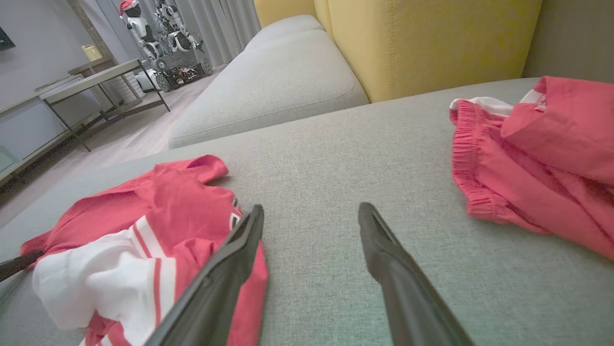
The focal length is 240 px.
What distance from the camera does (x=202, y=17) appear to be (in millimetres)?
3100

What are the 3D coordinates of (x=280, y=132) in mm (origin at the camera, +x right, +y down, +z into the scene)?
(-44, -97, 384)

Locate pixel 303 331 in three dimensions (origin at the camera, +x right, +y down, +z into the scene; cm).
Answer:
(-0.3, 9.3, 15.7)

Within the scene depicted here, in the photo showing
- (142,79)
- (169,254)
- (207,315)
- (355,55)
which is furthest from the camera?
(142,79)

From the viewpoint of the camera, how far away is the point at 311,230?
210mm

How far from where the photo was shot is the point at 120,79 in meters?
2.661

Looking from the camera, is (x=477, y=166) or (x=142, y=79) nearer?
(x=477, y=166)

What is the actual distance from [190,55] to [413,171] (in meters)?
3.631

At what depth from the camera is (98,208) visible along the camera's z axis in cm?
29.0

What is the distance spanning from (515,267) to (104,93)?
134.47 inches

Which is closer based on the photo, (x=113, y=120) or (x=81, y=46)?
(x=113, y=120)

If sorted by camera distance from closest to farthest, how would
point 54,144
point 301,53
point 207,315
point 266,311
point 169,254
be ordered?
point 207,315 → point 266,311 → point 169,254 → point 301,53 → point 54,144

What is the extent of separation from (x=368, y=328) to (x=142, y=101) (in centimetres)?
367.0

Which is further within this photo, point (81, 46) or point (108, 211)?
point (81, 46)

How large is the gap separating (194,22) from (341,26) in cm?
327.4

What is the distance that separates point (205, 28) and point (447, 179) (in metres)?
4.025

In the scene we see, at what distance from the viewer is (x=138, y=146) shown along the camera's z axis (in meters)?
1.666

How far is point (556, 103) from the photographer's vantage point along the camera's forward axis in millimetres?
197

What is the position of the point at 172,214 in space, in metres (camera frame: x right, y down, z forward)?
(-0.130, 0.021, 0.226)

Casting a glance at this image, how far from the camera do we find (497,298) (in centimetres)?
14.3

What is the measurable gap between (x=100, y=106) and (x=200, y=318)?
3.246 meters

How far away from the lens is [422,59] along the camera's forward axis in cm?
46.1

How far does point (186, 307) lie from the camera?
6.2 cm
